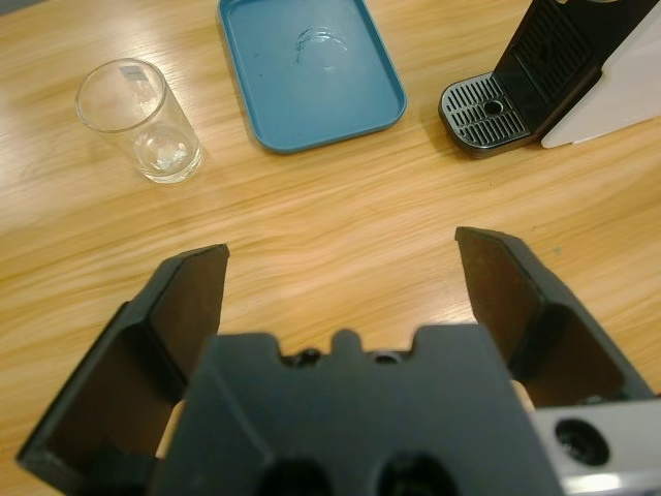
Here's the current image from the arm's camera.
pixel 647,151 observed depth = 33.8 centimetres
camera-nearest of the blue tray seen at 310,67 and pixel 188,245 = pixel 188,245
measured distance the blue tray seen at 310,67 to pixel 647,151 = 39.5 centimetres
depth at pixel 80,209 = 30.1 centimetres
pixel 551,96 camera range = 27.5 centimetres
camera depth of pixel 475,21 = 37.7 centimetres
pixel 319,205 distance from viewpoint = 31.0 centimetres
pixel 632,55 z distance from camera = 21.1 centimetres
